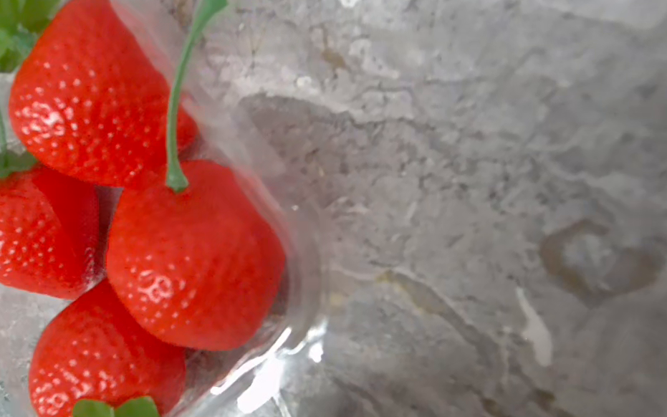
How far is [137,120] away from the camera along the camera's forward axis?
10.0cm

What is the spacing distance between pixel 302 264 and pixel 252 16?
0.055m

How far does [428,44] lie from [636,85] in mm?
31

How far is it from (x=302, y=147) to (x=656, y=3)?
58 millimetres

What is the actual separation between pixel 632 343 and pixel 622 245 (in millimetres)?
15

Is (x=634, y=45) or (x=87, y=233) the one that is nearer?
(x=634, y=45)

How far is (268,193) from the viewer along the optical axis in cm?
11.6

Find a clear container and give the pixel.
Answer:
[299, 328]

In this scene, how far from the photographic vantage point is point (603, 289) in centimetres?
9.3

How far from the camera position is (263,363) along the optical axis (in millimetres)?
117

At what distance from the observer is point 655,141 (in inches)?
3.58

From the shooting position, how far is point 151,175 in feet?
0.338

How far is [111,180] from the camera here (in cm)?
10.5

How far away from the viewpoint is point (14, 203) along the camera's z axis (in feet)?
0.343

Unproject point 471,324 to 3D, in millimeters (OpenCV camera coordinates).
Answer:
(24, 21, 100)

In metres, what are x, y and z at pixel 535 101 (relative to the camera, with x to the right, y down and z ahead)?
(0.031, -0.016, 0.096)
